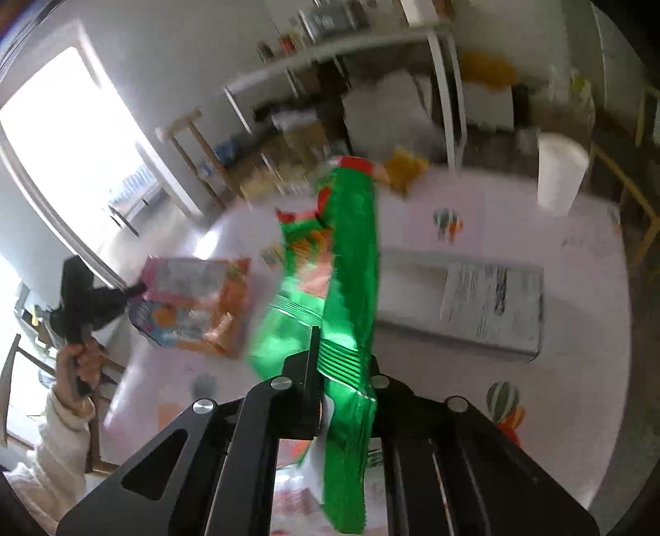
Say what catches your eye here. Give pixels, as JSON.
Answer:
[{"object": "crinkly green snack bag", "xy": [351, 268]}, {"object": "pink bench", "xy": [578, 330]}]

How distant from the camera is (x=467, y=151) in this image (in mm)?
1142

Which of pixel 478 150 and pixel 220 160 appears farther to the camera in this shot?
pixel 478 150

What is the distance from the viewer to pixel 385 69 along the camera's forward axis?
134.1 cm

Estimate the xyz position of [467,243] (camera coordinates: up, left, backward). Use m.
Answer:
(0.031, -0.146, -0.234)

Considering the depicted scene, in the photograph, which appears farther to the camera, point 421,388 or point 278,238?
point 278,238

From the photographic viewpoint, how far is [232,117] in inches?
65.22

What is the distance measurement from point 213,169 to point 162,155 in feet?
3.119

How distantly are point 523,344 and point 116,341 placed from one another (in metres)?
2.018

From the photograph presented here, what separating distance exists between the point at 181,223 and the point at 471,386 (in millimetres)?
2192

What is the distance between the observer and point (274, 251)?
33.9cm

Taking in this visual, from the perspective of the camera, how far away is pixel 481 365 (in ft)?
0.530

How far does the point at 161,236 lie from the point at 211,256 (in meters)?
1.954

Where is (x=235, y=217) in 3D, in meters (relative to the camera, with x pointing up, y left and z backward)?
(0.104, 0.171, -0.448)

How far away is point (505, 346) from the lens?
0.517ft

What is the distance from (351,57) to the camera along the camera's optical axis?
55.11 inches

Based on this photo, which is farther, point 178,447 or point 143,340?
point 143,340

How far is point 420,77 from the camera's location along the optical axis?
1024 mm
